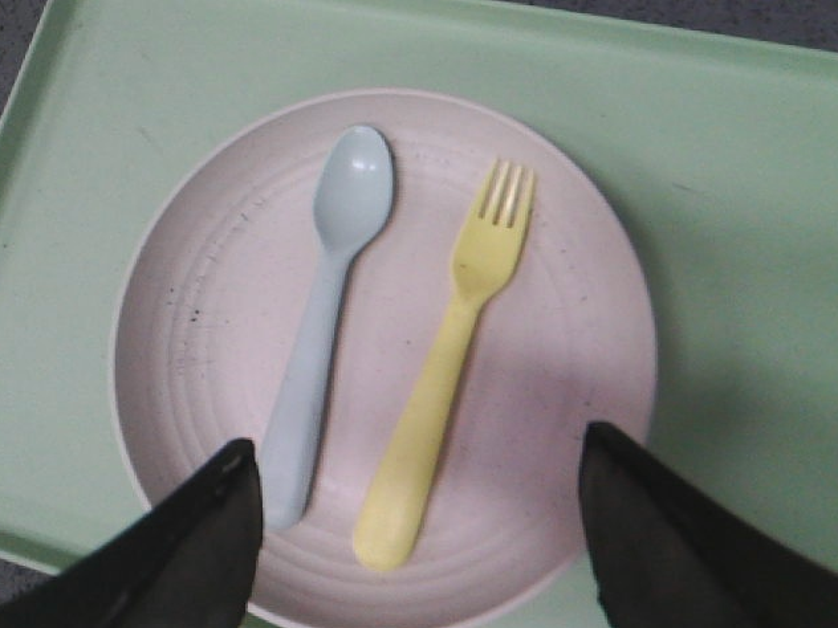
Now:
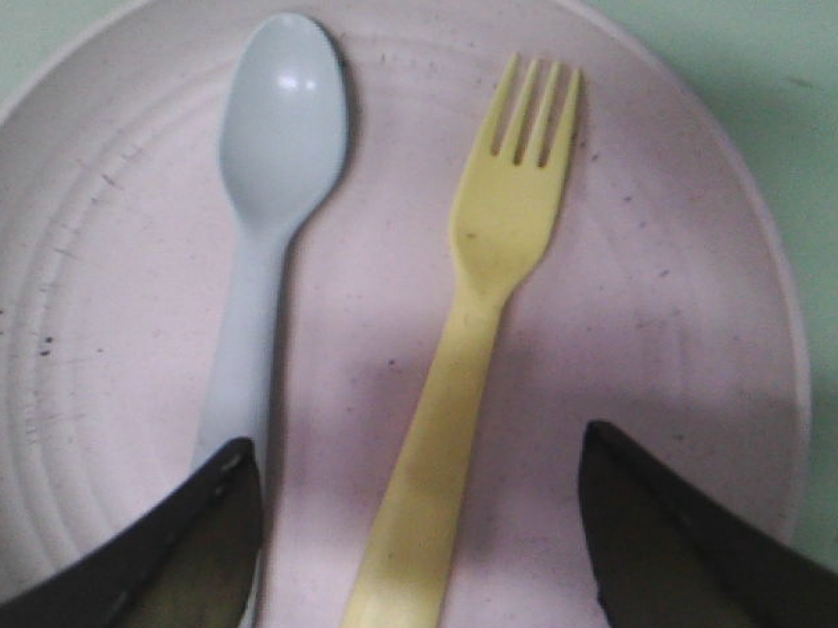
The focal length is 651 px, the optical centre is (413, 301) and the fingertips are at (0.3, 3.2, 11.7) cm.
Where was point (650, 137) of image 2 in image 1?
[576, 214]
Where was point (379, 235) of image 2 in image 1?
[407, 262]
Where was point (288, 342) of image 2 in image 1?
[344, 324]
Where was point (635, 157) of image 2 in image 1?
[568, 225]
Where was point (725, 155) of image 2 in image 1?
[616, 226]
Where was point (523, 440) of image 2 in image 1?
[487, 398]
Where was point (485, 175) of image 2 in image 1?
[475, 230]
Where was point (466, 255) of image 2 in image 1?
[459, 277]
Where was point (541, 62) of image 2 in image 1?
[511, 164]
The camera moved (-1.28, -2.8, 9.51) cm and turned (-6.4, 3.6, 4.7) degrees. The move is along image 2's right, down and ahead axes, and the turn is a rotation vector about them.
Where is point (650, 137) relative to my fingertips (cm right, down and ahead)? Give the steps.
In image 1: (576, 214)
Lens distortion: small
With the camera's turn undone = (576, 214) rotated by (6.4, -3.6, -4.7) degrees = (526, 129)
Disparity in x = 526 - 650 = -124 px
Pixels from centre = 526 - 413 = 113 px
Depth = (focal length * move right - pixels from centre * move ahead) / disparity = (651 * (-1.28) - 113 * 9.51) / (-124) = (-833.28 - 1074.63) / (-124) = -1907.91 / (-124) = 15.4 cm
Right of the camera = (x - centre x) * depth / focal length = (650 - 413) * 15.4 / 651 = 5.6 cm
Down from the camera = (y - centre y) * depth / focal length = (137 - 301) * 15.4 / 651 = -3.9 cm
Offset = (right, down, depth) - fingertips = (5.6, -3.9, 15.4) - (0.3, 3.2, 11.7) = (5.3, -7.1, 3.7) cm
Between the fingers? no
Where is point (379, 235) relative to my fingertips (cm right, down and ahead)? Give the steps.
In image 1: (407, 262)
Lens distortion: small
With the camera's turn undone = (407, 262) rotated by (6.4, -3.6, -4.7) degrees = (359, 190)
Disparity in y = 190 - 235 = -45 px
Pixels from centre = 190 - 301 = -111 px
Depth = (focal length * move down - pixels from centre * move ahead) / disparity = (651 * (-2.8) - (-111) * 9.51) / (-45) = (-1822.8 - (-1055.61)) / (-45) = -767.19 / (-45) = 17.0 cm
Right of the camera = (x - centre x) * depth / focal length = (379 - 413) * 17.0 / 651 = -0.9 cm
Down from the camera = (y - centre y) * depth / focal length = (235 - 301) * 17.0 / 651 = -1.7 cm
Offset = (right, down, depth) - fingertips = (-0.9, -1.7, 17.0) - (0.3, 3.2, 11.7) = (-1.2, -4.9, 5.3) cm
Between the fingers? no
